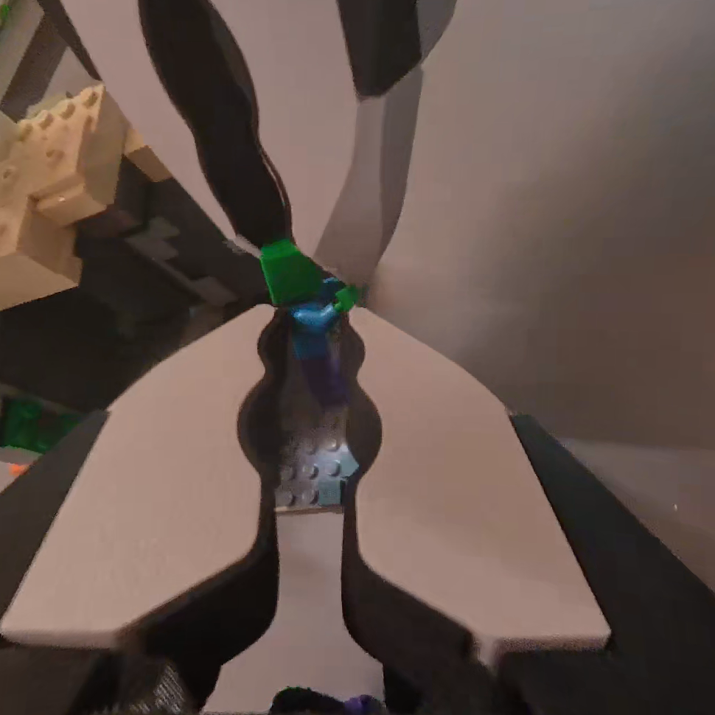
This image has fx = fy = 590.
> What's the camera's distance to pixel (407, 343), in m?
0.113m.
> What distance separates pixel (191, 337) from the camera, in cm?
22.8cm.
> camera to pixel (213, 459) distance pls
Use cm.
8.4cm.
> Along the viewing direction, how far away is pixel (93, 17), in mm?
106mm.
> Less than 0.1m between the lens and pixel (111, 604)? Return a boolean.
True
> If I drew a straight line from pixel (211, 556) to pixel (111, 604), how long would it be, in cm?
1.2cm.
